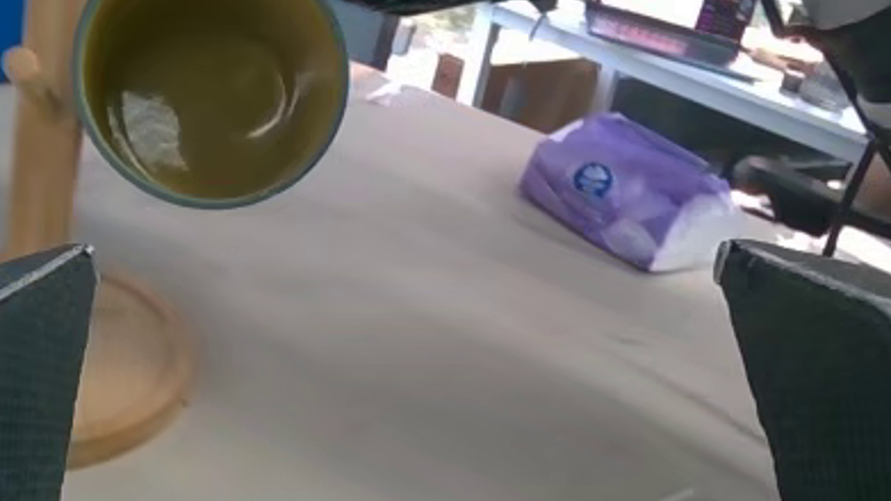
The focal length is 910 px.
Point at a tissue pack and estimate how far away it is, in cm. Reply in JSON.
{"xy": [618, 187], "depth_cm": 53.9}
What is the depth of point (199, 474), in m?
0.289
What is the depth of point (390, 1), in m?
0.339
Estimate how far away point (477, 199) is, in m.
0.574
